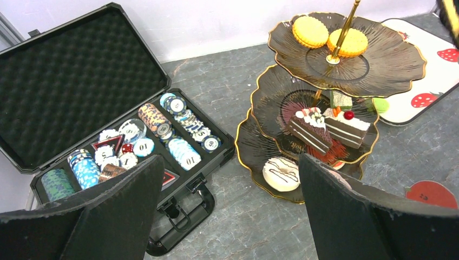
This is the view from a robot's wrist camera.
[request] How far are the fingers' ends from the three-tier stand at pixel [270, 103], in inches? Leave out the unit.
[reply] 9.5
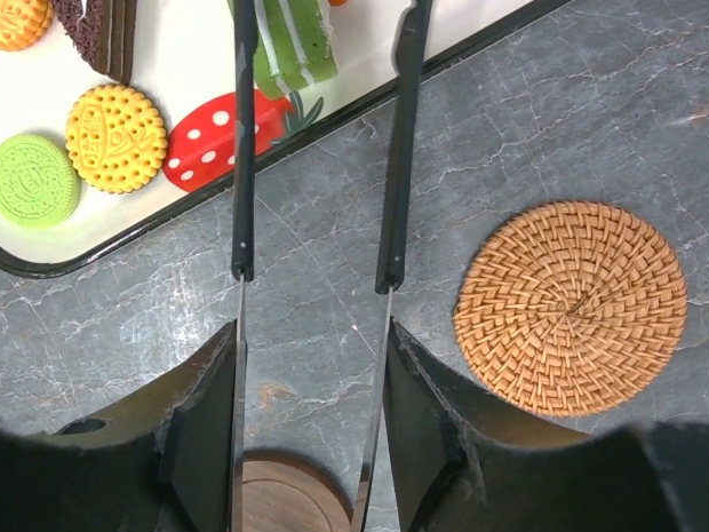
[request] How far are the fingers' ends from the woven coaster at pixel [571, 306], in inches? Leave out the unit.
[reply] 5.2
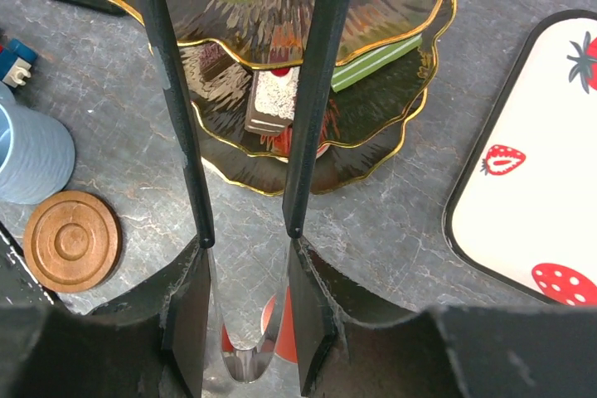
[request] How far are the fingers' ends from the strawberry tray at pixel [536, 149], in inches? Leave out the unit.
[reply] 13.4
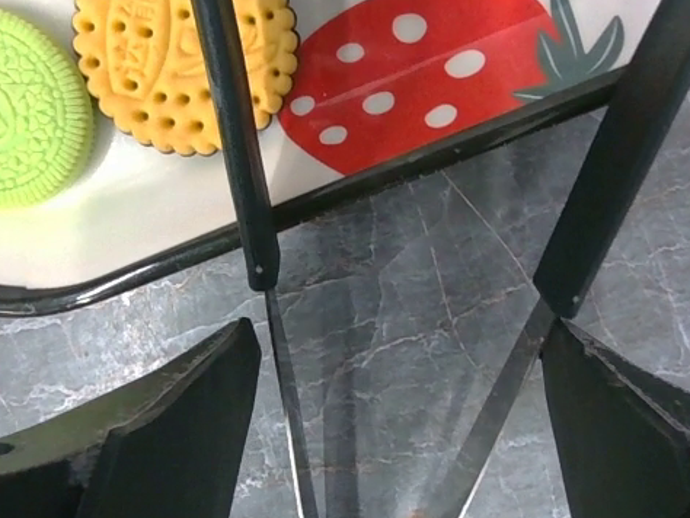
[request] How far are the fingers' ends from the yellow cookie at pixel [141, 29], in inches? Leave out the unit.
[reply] 3.5
